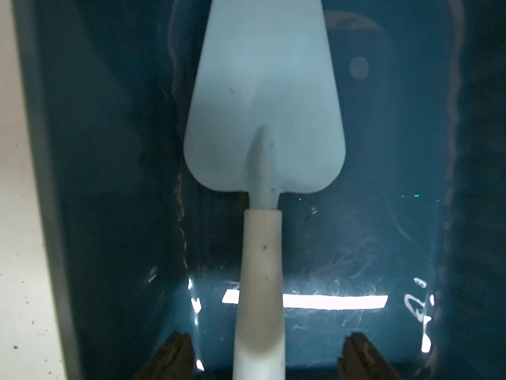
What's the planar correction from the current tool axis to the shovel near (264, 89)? 2 mm left; 77 mm up
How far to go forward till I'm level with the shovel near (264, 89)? 61 mm
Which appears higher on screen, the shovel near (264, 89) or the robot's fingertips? the shovel near (264, 89)
